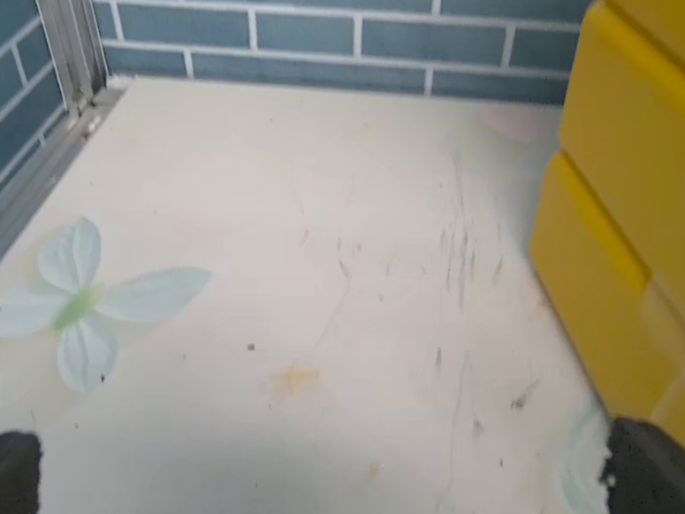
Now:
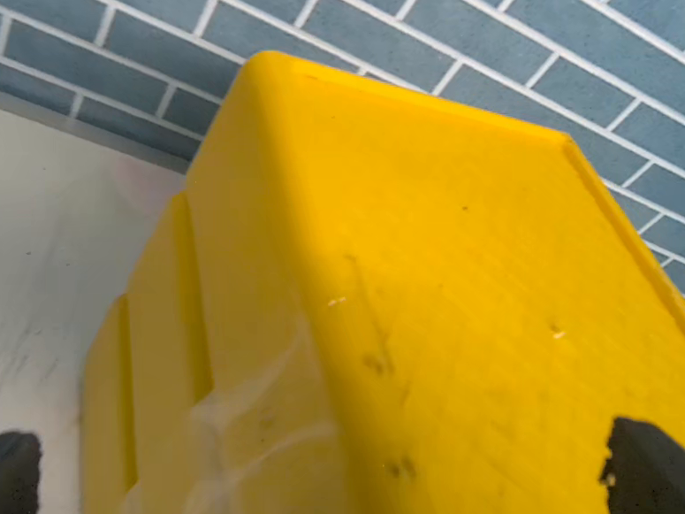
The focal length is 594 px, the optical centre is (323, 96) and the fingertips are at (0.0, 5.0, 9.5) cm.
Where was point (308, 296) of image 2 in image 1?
out of view
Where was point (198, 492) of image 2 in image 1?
out of view
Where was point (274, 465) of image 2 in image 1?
out of view
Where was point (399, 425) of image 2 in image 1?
out of view
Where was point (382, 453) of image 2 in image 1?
out of view
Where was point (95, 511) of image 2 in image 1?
[604, 346]
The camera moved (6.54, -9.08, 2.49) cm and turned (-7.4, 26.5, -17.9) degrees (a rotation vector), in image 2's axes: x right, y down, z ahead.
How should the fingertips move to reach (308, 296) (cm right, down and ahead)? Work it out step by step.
Match in image 1: out of view, so can't triangulate
Depth ≈ 15.7 cm
Right of the camera ≈ -0.4 cm
Down from the camera ≈ 4.9 cm
From the fingertips = (right, down, depth) - fingertips = (-0.4, 4.9, 15.7) - (0.0, 5.0, 9.5) = (-0.4, -0.1, 6.2) cm
Between the fingers? no
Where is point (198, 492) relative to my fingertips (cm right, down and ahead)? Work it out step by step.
Match in image 1: out of view, so can't triangulate
Depth ≈ 18.7 cm
Right of the camera ≈ -3.9 cm
Down from the camera ≈ 11.6 cm
From the fingertips = (right, down, depth) - fingertips = (-3.9, 11.6, 18.7) - (0.0, 5.0, 9.5) = (-3.9, 6.6, 9.2) cm
Between the fingers? no
